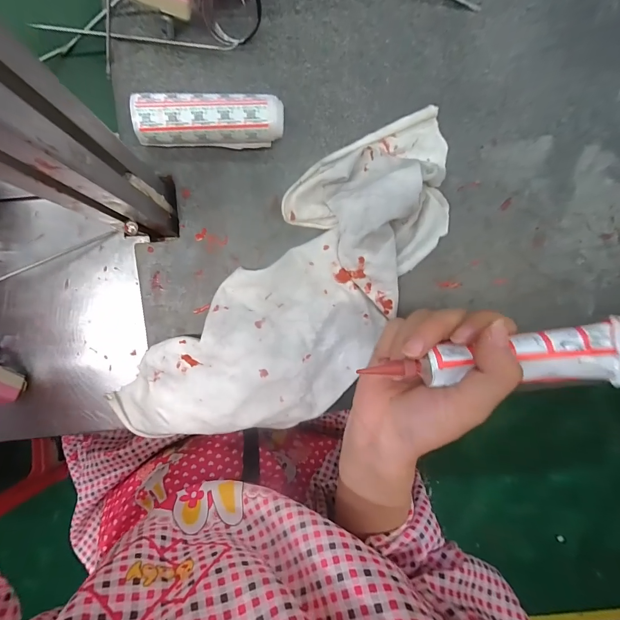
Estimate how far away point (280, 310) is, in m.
0.26
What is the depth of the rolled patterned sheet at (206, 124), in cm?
26.7
